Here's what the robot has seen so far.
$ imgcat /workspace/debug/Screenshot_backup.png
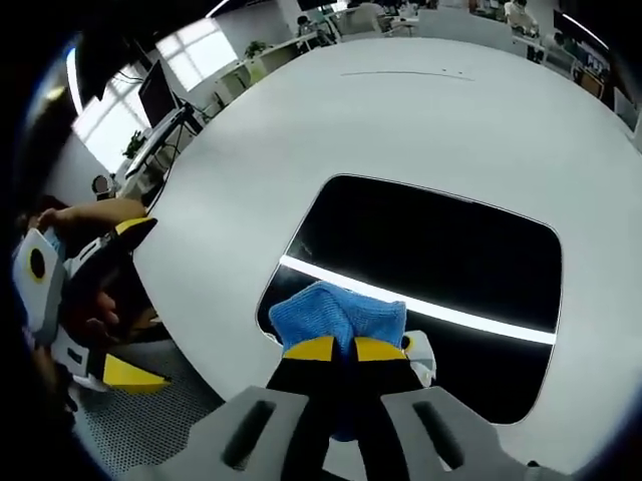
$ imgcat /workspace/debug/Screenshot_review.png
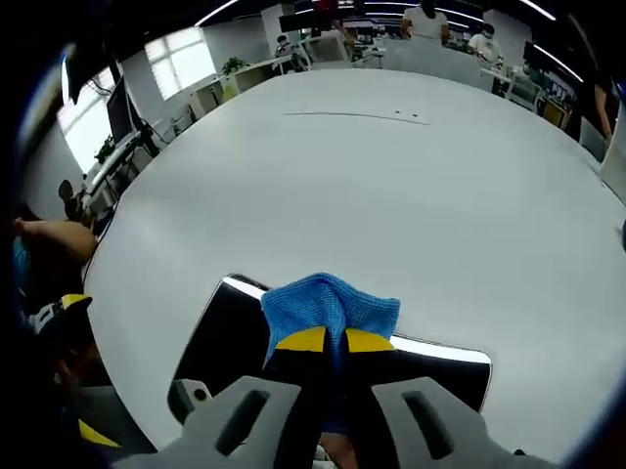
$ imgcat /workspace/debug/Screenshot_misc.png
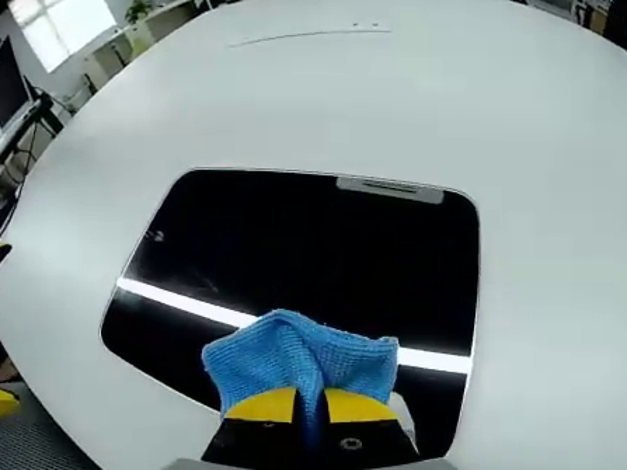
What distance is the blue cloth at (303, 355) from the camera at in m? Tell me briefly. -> I'd say 0.107 m.
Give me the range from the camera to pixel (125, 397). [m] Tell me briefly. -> The camera is 0.141 m from pixel (125, 397).
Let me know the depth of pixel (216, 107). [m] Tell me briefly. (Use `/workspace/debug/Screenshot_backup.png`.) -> About 3.219 m from the camera.
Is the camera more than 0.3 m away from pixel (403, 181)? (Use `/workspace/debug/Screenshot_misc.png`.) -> No
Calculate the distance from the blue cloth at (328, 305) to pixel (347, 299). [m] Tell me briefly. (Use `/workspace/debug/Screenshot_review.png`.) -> Looks like 0.012 m.
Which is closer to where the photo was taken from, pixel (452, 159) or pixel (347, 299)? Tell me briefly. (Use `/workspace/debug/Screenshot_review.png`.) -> The closer one is pixel (347, 299).
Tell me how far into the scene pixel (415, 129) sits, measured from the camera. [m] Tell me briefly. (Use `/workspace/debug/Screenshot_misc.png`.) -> Roughly 0.223 m.
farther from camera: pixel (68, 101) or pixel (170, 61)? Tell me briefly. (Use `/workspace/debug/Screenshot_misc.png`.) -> Pixel (68, 101) is further away.
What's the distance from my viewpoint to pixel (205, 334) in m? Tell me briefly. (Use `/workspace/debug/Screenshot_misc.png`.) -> It's 0.152 m away.
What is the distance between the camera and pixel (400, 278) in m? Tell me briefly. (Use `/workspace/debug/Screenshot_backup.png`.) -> 0.141 m from the camera.
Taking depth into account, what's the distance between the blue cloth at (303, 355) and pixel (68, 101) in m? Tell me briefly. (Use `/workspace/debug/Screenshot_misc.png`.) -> They're about 4.886 m apart.
